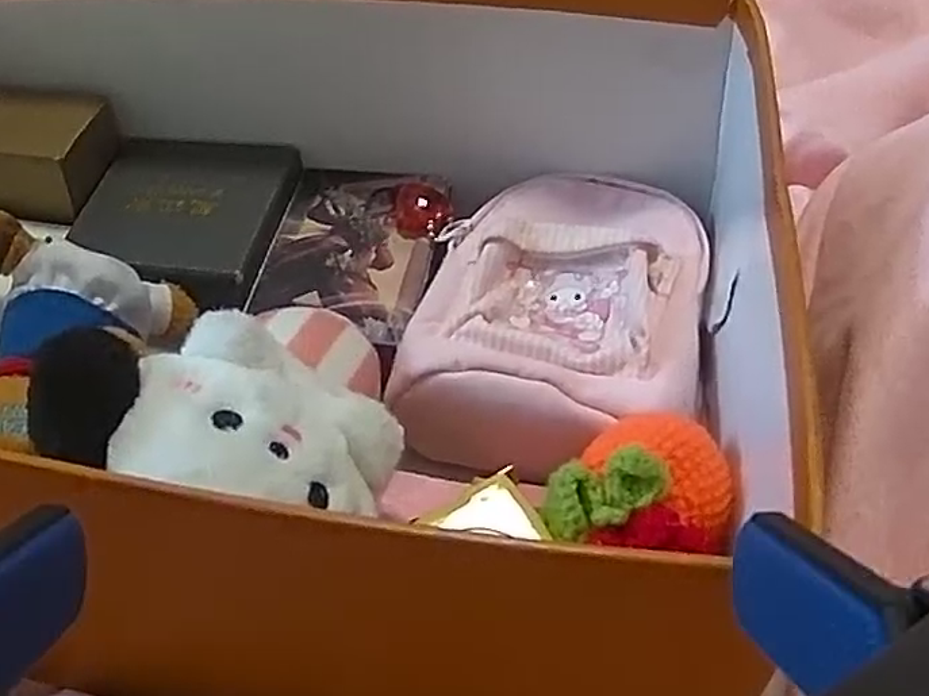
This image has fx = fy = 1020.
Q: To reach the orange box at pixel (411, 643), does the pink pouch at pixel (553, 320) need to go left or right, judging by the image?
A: left
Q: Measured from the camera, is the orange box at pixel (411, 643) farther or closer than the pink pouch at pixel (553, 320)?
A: closer
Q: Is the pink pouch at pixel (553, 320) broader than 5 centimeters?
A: yes
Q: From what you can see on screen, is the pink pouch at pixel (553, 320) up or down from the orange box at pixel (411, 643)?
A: up
